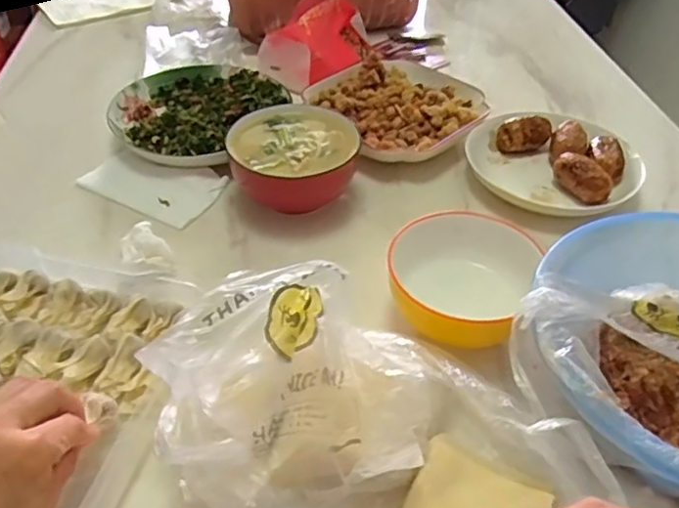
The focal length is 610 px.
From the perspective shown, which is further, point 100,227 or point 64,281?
point 100,227

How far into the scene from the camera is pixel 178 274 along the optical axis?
0.54 metres

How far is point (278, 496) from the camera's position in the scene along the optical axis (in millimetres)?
350

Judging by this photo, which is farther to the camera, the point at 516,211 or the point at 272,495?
the point at 516,211

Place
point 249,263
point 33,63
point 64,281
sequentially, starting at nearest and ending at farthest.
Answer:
point 64,281, point 249,263, point 33,63

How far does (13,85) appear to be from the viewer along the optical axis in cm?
76.3

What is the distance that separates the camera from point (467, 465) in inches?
15.31

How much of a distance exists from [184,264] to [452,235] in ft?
0.78

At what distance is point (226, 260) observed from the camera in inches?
21.80

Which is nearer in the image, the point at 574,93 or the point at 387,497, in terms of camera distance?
the point at 387,497

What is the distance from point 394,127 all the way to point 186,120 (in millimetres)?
225

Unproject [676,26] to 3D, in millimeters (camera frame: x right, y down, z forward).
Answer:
(1035, -698, 1884)

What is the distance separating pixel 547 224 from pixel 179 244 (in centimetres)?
35.7

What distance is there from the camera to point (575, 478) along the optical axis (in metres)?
0.36

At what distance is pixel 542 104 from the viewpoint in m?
0.79

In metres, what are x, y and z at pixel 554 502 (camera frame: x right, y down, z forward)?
(0.133, 0.154, 0.372)

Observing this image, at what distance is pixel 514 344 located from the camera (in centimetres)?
41.2

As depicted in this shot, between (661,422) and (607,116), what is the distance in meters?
0.47

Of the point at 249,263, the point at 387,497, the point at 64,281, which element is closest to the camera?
the point at 387,497

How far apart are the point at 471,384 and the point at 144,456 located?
0.22 m

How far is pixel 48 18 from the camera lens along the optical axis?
904 mm

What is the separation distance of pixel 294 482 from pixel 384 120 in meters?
0.43

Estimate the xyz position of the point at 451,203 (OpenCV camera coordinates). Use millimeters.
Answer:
(115, -52, 629)
